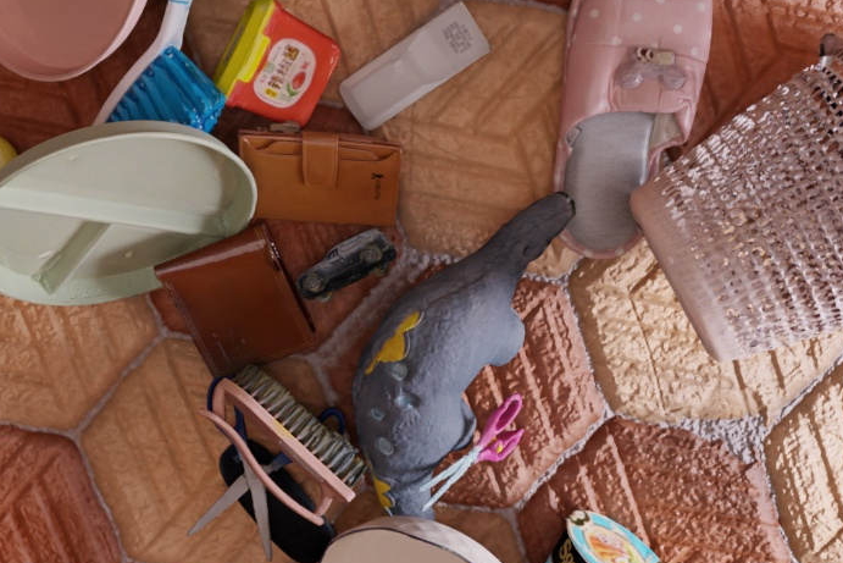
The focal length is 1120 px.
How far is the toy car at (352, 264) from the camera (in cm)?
95.1
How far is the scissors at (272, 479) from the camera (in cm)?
98.4
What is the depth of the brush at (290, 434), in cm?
94.7
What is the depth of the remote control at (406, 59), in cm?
92.4
